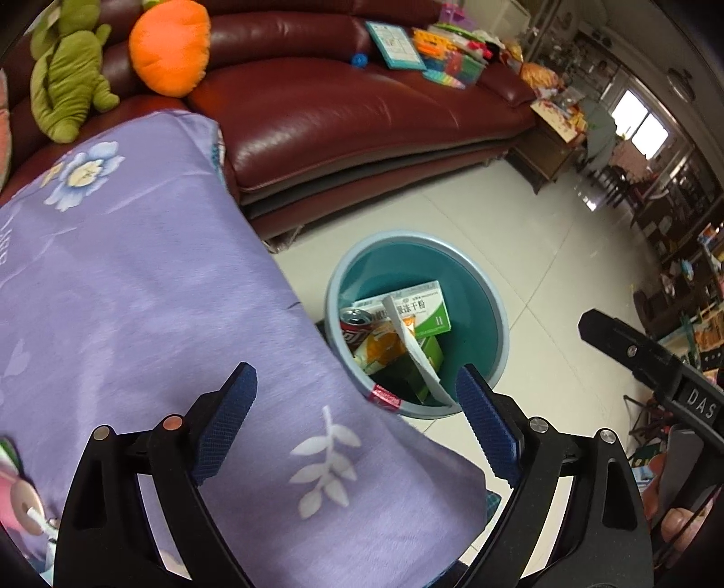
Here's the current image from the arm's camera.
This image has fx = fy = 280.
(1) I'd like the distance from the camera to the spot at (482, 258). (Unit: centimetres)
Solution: 100.4 centimetres
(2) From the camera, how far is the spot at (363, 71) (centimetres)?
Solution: 71.4 centimetres
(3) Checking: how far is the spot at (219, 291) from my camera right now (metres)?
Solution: 0.192 metres
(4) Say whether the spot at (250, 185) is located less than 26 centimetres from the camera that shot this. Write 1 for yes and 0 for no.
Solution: 0
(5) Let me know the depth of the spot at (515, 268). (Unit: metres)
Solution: 1.030 metres
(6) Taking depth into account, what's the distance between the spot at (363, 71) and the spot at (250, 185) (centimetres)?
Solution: 65.1 centimetres
